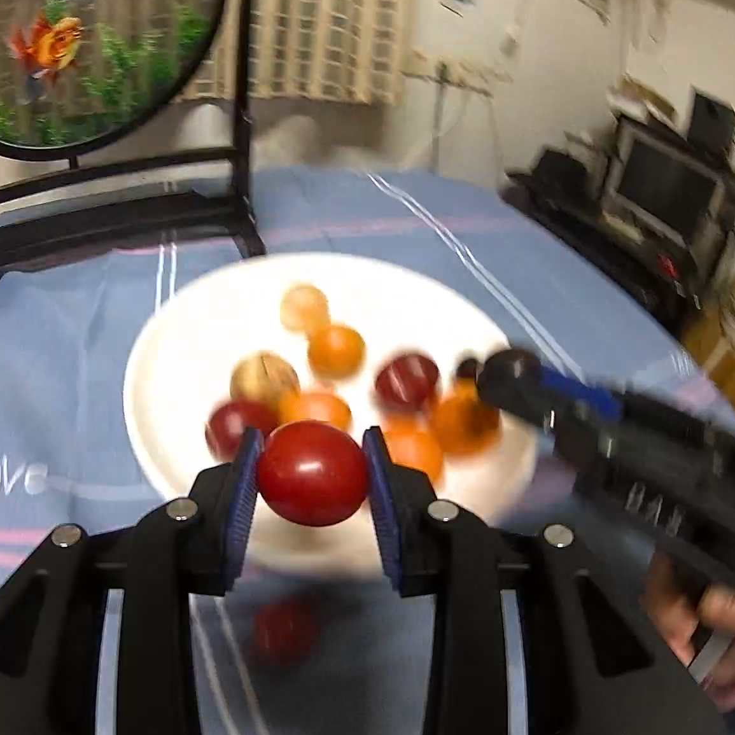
**Question:** Tell me the distance between the camera and the black stand at pixel (188, 215). Answer in millimeters. No need to be exact. Use a full sentence.
**Answer:** The depth at the black stand at pixel (188, 215) is 373 millimeters.

**Question:** Could you figure out which of the white plate at pixel (184, 353) and the red cherry tomato at pixel (312, 471) is farther away? Use a full sentence.
**Answer:** For the white plate at pixel (184, 353) versus the red cherry tomato at pixel (312, 471), the deeper object is the white plate.

**Question:** 40 millimeters: is the red cherry tomato at pixel (312, 471) wider than that? Write 1 for yes and 0 for no.
**Answer:** 0

